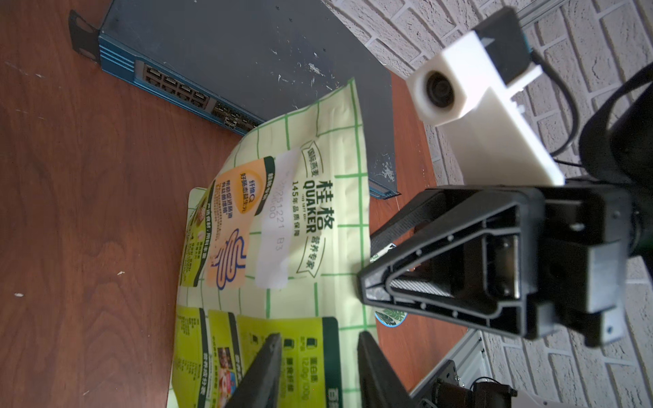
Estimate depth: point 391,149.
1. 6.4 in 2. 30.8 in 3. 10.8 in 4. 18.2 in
4. 18.2 in
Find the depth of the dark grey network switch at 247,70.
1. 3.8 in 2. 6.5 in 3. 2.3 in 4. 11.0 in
4. 11.0 in
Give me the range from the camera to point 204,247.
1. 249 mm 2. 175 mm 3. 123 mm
2. 175 mm
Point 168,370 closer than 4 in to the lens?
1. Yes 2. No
2. No
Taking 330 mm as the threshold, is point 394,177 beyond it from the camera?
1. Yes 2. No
1. Yes
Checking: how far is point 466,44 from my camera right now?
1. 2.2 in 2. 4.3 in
2. 4.3 in
